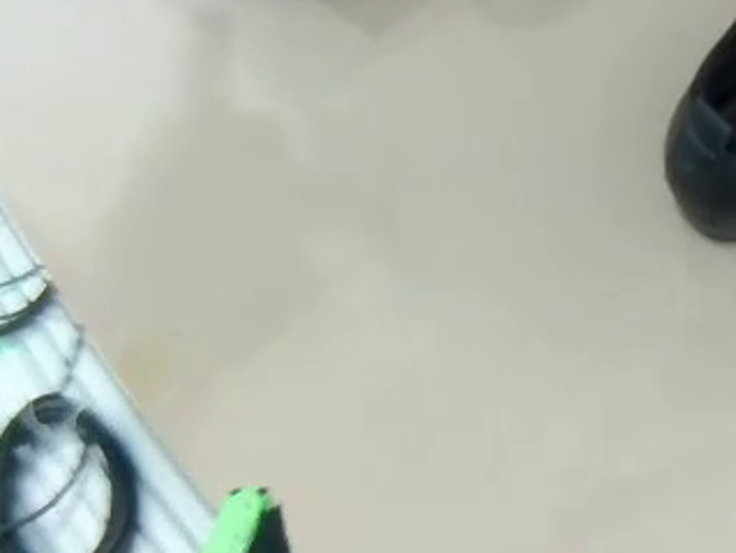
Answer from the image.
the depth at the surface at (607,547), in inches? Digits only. 15.4
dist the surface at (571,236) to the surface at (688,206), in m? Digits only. 0.076
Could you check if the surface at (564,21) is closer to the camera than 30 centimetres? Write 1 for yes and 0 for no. 0
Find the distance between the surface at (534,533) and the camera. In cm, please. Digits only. 40.8
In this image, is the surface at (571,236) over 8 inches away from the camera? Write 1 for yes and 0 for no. 1
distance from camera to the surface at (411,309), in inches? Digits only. 18.8
